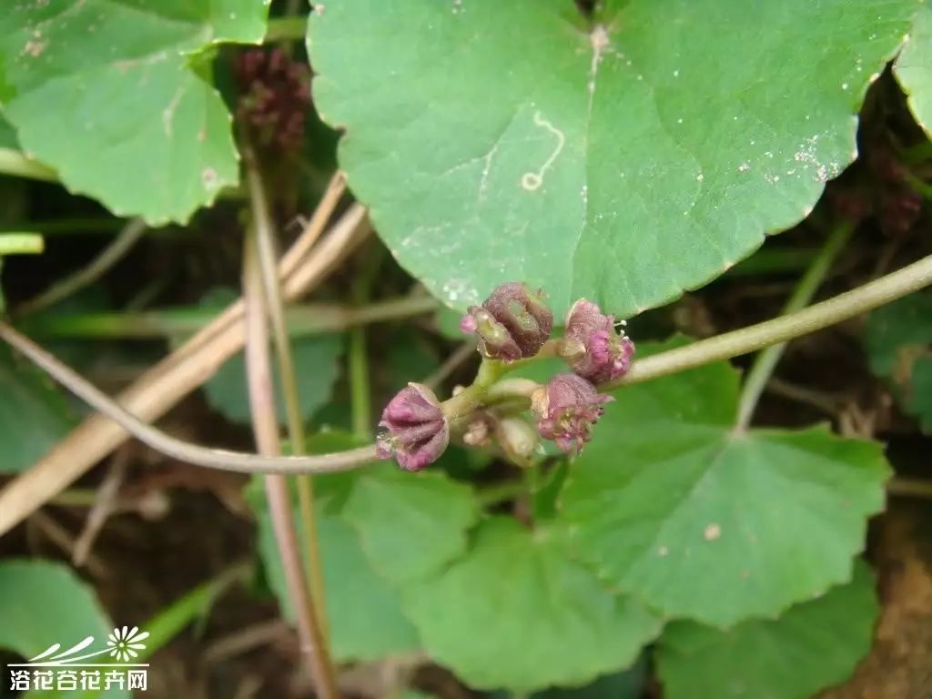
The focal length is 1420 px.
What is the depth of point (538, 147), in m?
0.068
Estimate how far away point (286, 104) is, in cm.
8.2
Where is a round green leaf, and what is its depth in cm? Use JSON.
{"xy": [717, 501], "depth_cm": 7.5}
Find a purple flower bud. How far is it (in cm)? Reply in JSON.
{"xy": [510, 322], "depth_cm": 5.9}
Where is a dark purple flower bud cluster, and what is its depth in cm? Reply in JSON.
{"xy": [551, 401], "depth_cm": 6.0}
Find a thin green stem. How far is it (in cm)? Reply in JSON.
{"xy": [288, 379], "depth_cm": 8.1}
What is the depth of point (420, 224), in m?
0.068
